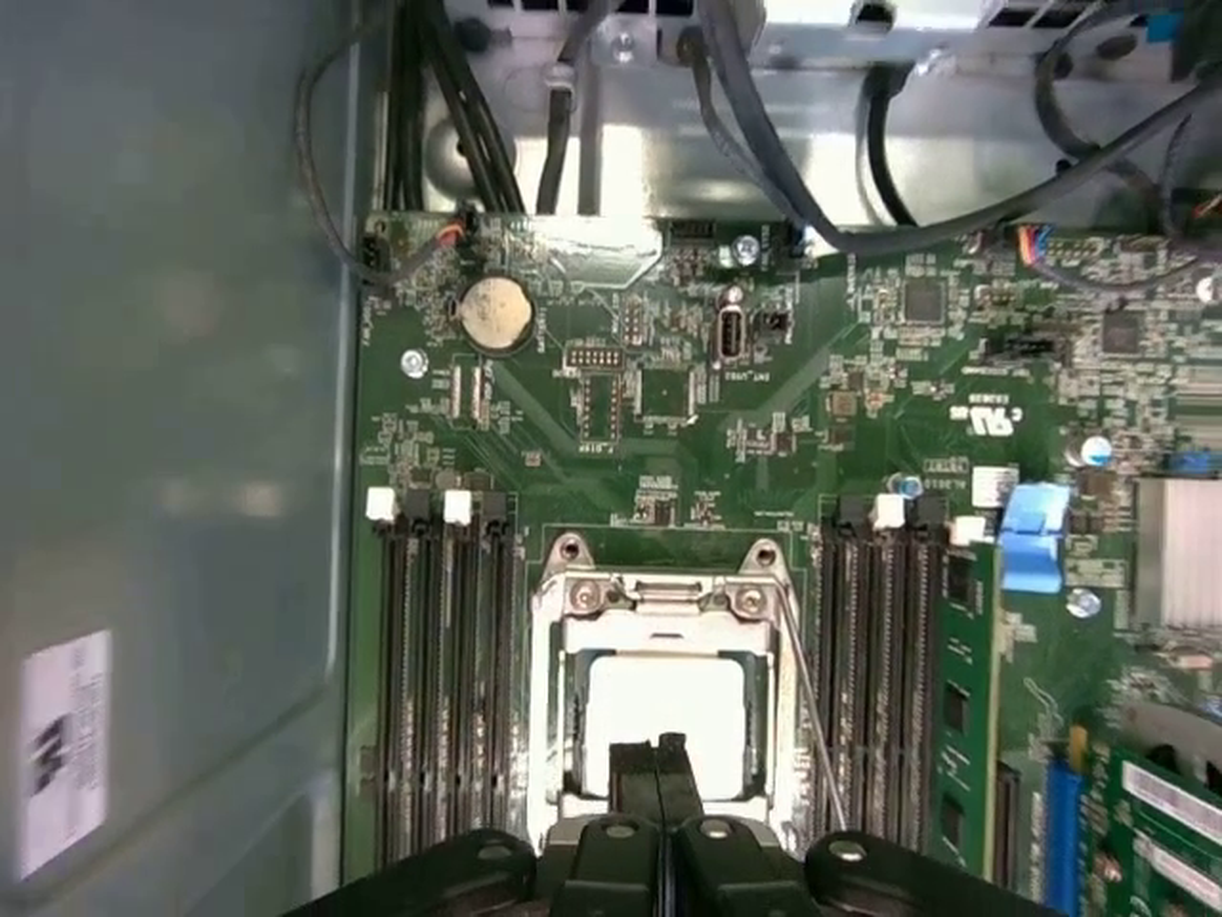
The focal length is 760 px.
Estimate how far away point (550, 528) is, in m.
0.22
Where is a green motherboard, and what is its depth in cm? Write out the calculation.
Pixel: (676, 392)
Edges: (354, 544), (1135, 568)
Apparent span = sqrt((1135 - 354)**2 + (568 - 544)**2) = 781 px
Real span ~ 22.4 cm
Depth = focal length * real span / apparent span = 760 * 22.4 / 781 = 21.8 cm
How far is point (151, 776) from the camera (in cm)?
12.7
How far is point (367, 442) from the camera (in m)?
0.22
